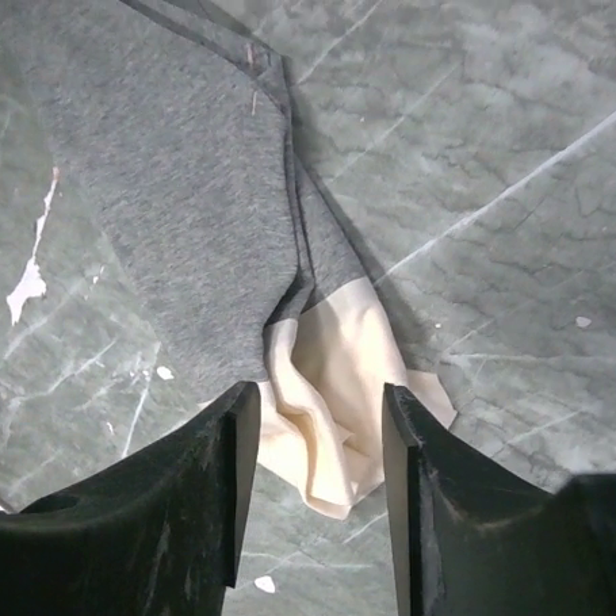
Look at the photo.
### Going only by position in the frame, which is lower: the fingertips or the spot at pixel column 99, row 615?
The spot at pixel column 99, row 615

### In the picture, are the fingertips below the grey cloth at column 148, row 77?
Yes

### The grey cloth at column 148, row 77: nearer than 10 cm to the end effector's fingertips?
No

